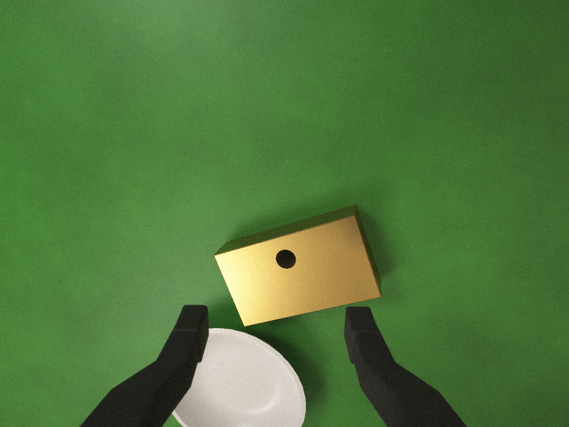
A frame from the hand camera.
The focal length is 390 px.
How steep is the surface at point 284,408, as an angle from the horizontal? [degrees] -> 39
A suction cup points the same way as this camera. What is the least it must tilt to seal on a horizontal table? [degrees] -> 21
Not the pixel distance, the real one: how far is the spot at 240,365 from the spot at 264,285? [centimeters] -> 7.1
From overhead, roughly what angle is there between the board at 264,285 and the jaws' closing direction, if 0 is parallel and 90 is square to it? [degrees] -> 21
